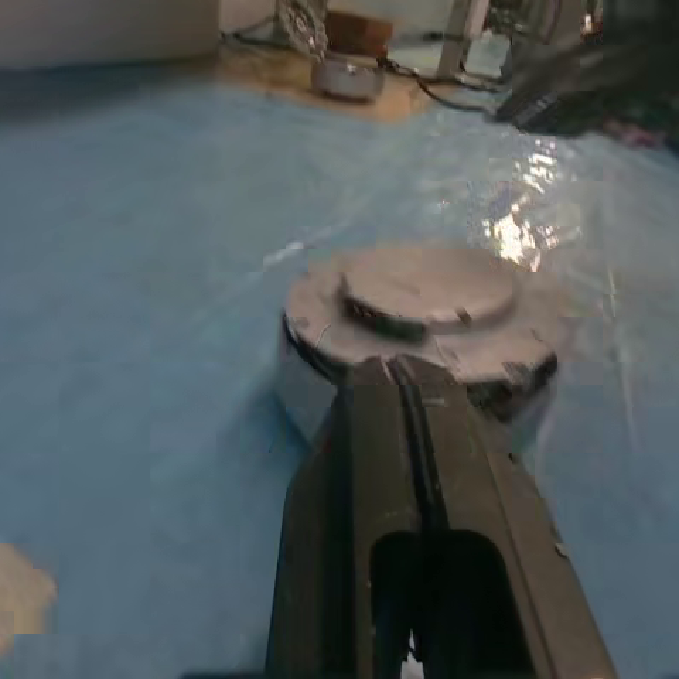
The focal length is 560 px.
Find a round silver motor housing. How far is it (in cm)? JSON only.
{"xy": [461, 310], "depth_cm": 16.0}
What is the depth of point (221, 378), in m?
0.200
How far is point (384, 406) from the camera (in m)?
0.076
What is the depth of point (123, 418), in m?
0.177
